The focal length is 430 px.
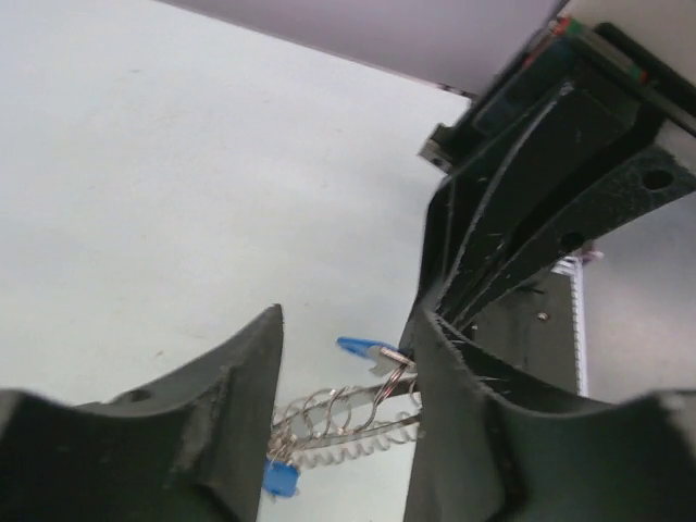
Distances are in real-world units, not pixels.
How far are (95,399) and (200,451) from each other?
14.55 inches

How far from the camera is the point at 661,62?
131mm

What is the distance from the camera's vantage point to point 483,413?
2.63 inches

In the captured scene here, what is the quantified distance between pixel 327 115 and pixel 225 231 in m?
0.241

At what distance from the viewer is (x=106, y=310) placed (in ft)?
1.324

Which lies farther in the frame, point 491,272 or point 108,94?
point 108,94

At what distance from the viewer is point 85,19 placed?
624mm

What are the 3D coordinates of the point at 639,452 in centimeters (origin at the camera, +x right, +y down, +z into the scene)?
(2.5, 1.6, 3.6)

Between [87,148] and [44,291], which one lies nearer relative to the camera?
[44,291]

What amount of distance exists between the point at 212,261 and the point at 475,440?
0.415m

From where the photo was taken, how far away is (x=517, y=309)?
1.553 ft

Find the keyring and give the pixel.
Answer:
(348, 419)

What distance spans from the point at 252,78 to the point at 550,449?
659 mm

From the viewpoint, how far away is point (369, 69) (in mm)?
677

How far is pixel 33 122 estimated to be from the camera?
0.508 m

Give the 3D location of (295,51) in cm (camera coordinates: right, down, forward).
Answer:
(-9.0, -33.7, 66.8)

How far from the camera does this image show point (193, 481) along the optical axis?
64 mm

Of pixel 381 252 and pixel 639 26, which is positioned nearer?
pixel 639 26
